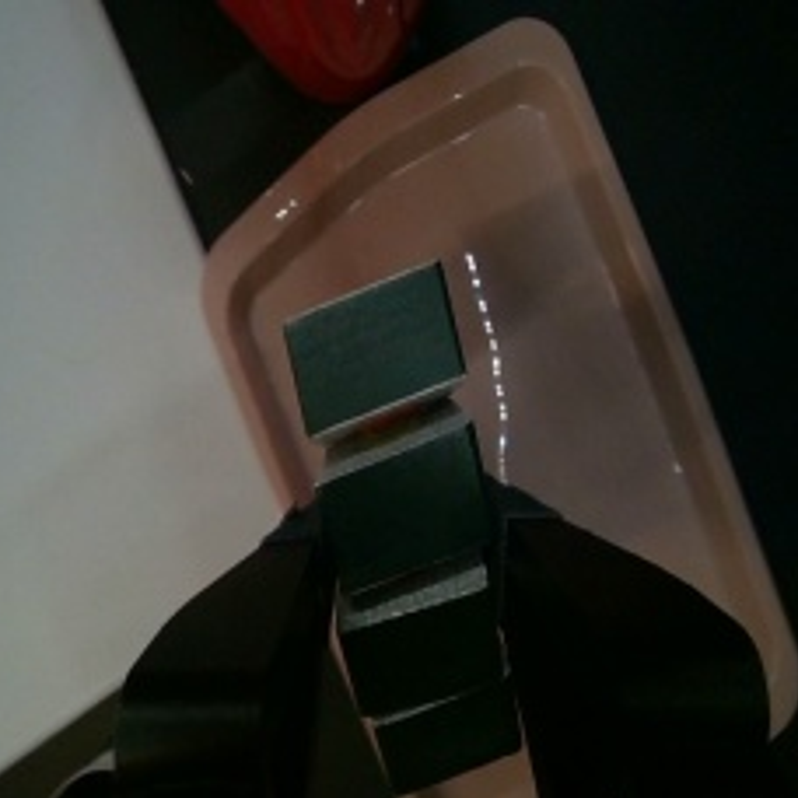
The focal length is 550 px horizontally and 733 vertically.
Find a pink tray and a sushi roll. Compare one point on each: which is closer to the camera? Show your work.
Pink tray: pixel (614, 334), depth ≈ 20.6 cm
Sushi roll: pixel (379, 362), depth ≈ 10.7 cm
Depths: 10.7 < 20.6
Answer: sushi roll
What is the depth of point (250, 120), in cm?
21.1
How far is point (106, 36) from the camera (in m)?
0.21
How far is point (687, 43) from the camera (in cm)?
20.2
